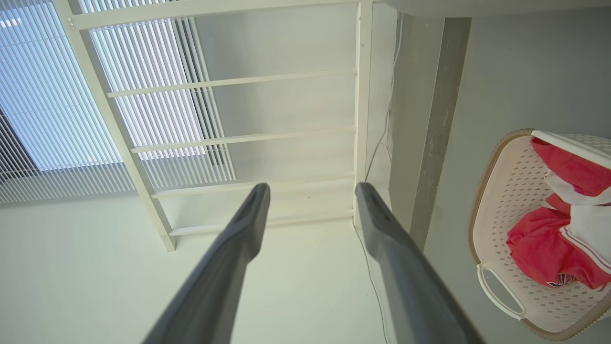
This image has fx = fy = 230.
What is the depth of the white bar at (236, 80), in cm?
75.6
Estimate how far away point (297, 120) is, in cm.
107.5
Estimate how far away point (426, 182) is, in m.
0.793
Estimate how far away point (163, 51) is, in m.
0.783
